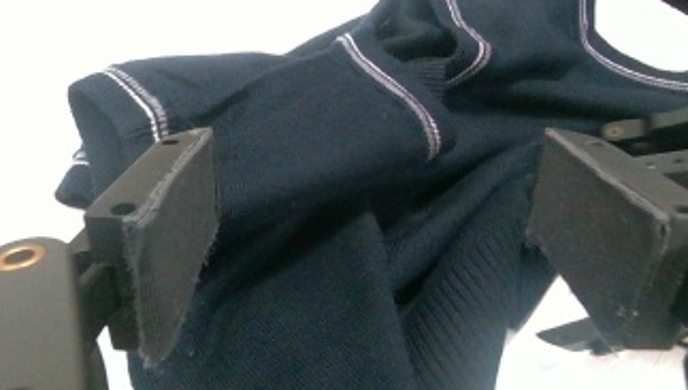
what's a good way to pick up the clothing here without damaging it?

pinch a thick fold gently and lift slowly so the knit doesn't snag or stretch.

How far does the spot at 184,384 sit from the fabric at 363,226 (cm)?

Around 10.2 centimeters.

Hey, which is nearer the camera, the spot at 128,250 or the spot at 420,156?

The spot at 128,250.

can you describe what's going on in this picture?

a dark navy knitted garment with pale stitched trim is lying crumpled on a white surface. two dark gripper fingers with worn-looking pads are spread open above it.

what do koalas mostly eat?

koalas mostly eat eucalyptus leaves.

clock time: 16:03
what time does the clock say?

16:03

